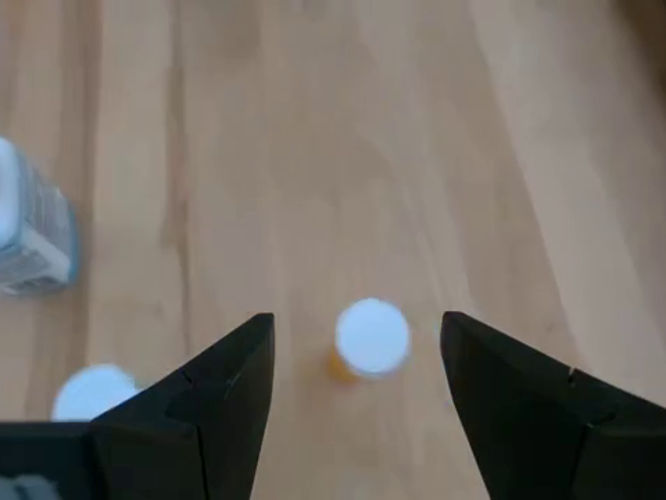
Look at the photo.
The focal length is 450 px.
the point at [237, 227] vs the point at [457, 406] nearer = the point at [457, 406]
deeper object, the point at [107, 361] vs the point at [361, 352] = the point at [107, 361]
the point at [135, 97] or the point at [397, 442] nearer camera = the point at [397, 442]
the point at [659, 193] observed depth = 263 mm
the point at [135, 97] to the point at [659, 193] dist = 305 mm
